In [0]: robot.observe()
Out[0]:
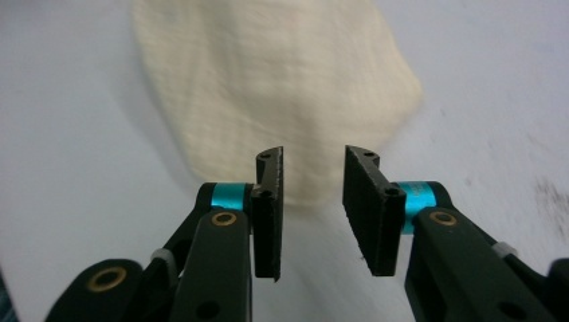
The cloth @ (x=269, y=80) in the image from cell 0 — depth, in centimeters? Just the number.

18.4

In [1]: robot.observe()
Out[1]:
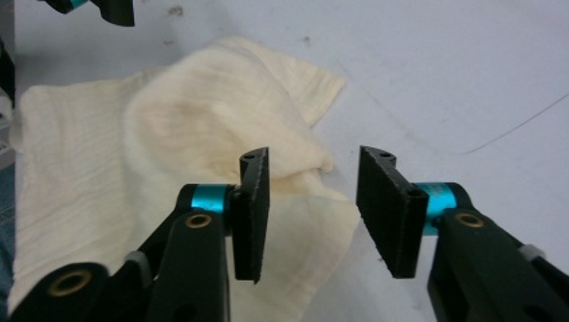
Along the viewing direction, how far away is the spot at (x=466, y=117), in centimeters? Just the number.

20.0

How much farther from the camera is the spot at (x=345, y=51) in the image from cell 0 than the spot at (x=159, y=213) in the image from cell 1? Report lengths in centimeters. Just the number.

2.7

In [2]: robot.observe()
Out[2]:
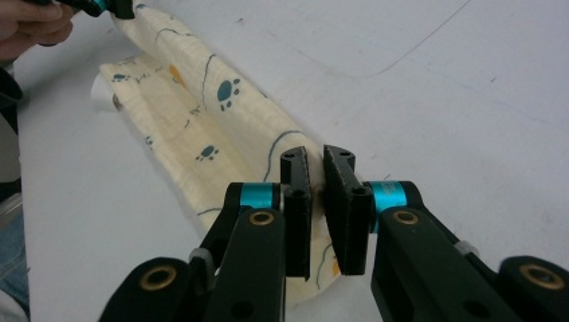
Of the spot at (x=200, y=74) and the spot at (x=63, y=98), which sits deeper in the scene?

spot at (x=63, y=98)

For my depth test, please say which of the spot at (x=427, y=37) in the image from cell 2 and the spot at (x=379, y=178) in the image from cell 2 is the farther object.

spot at (x=427, y=37) in the image from cell 2

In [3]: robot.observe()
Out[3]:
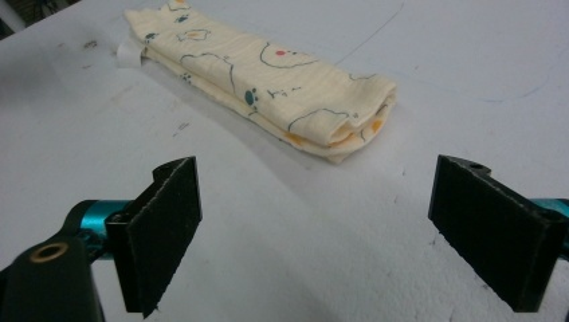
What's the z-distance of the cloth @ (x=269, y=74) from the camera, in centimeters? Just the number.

21.1

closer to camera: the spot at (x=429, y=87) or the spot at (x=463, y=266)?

spot at (x=463, y=266)

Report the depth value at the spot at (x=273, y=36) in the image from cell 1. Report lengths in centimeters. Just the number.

27.1

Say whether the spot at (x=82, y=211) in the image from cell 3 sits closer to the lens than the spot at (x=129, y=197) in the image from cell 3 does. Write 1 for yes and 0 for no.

1

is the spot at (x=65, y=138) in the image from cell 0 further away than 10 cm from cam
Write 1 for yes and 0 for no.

1

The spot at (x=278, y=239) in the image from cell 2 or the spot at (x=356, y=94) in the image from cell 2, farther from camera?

spot at (x=356, y=94) in the image from cell 2

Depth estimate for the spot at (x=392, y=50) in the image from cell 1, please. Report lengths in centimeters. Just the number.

24.4

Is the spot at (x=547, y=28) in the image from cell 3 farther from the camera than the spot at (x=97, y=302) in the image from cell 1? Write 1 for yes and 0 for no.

1

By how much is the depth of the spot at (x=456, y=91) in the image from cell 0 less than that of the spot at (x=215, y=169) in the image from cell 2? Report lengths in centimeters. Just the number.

2.7

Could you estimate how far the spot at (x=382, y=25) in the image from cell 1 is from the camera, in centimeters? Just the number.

26.3

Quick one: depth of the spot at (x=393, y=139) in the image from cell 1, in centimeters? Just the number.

19.6

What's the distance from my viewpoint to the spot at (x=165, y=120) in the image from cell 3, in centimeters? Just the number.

23.8

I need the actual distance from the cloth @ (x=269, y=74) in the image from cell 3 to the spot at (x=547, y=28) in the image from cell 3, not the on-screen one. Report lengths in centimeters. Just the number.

21.5

